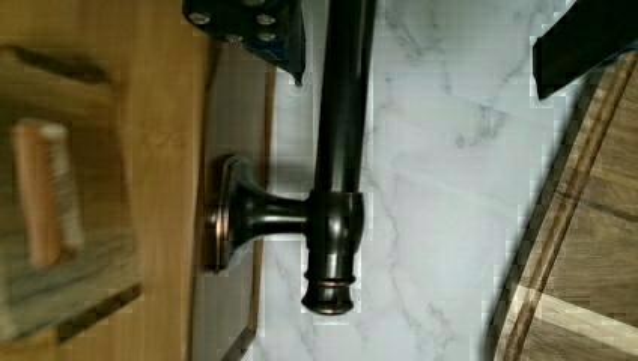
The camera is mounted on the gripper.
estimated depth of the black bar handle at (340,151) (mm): 207
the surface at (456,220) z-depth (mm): 283
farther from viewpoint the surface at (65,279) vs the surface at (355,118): surface at (355,118)
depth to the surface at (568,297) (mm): 266
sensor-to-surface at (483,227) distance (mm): 281
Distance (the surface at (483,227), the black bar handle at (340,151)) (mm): 123
